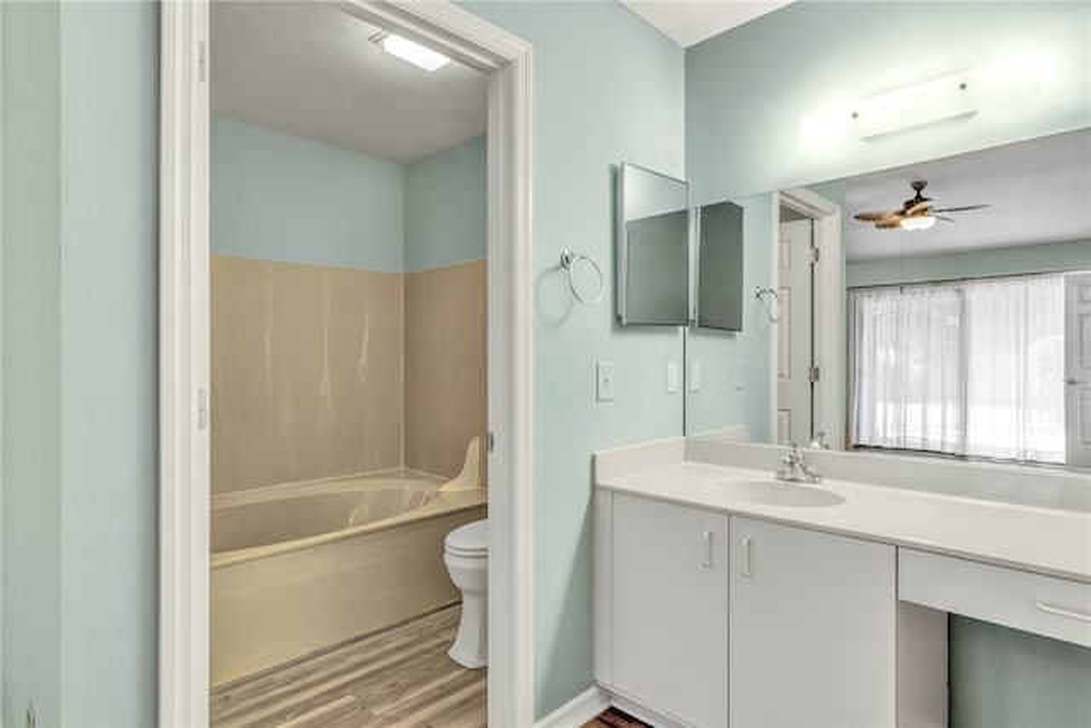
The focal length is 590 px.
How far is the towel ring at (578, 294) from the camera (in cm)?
193.8
